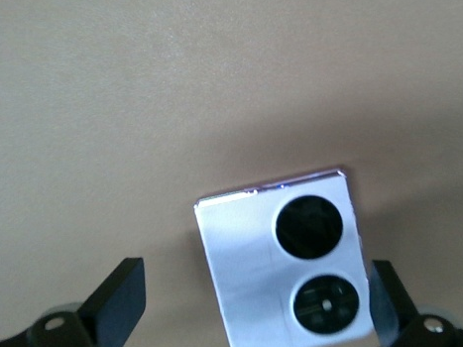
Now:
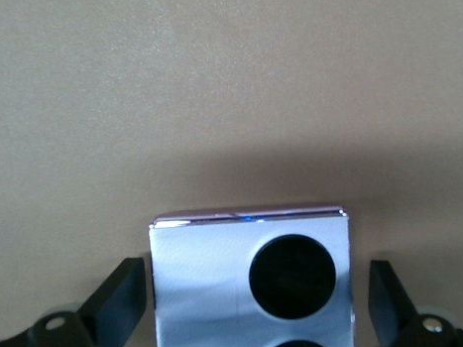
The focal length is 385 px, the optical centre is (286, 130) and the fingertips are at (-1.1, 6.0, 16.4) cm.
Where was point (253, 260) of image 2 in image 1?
[277, 220]
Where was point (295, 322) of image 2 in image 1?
[317, 261]
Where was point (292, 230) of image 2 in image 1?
[303, 192]
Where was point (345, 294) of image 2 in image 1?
[353, 236]
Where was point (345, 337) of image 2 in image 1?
[358, 268]
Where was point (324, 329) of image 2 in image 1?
[340, 264]
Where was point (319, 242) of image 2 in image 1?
[326, 198]
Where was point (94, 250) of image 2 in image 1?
[155, 232]
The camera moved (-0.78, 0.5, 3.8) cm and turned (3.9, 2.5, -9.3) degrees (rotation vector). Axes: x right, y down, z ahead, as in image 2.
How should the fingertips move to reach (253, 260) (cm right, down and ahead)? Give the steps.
Match in image 1: (277, 220)
Lens distortion: small
Corrected for the turn = (277, 220) rotated by (-3.9, -2.5, 9.3) degrees = (243, 244)
Parallax in y = 244 - 260 = -16 px
Pixels from centre = 244 - 130 = 114 px
Depth = (focal length * move down - pixels from centre * move ahead) / parallax = (385 * 0.5 - 114 * 3.8) / (-16) = (192.5 - 433.2) / (-16) = -240.7 / (-16) = 15.0 cm
Right of the camera = (x - centre x) * depth / focal length = (253 - 286) * 15.0 / 385 = -1.3 cm
Down from the camera = (y - centre y) * depth / focal length = (260 - 130) * 15.0 / 385 = 5.1 cm
Offset = (right, down, depth) - fingertips = (-1.3, 5.1, 15.0) - (-1.1, 6.0, 16.4) = (-0.2, -0.9, -1.4) cm
Would closing now pinch that exact spot? yes
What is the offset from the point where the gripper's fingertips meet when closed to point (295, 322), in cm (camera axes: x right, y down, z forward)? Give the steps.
Match in image 1: (317, 261)
Lens distortion: small
Corrected for the turn = (317, 261) rotated by (-3.9, -2.5, 9.3) degrees = (277, 293)
Parallax in y = 293 - 322 = -29 px
Pixels from centre = 293 - 130 = 163 px
Depth = (focal length * move down - pixels from centre * move ahead) / parallax = (385 * 0.5 - 163 * 3.8) / (-29) = (192.5 - 619.4) / (-29) = -426.9 / (-29) = 14.7 cm
Right of the camera = (x - centre x) * depth / focal length = (295 - 286) * 14.7 / 385 = 0.3 cm
Down from the camera = (y - centre y) * depth / focal length = (322 - 130) * 14.7 / 385 = 7.3 cm
Offset = (right, down, depth) - fingertips = (0.3, 7.3, 14.7) - (-1.1, 6.0, 16.4) = (1.4, 1.3, -1.7) cm
Would closing now pinch that exact spot? maybe
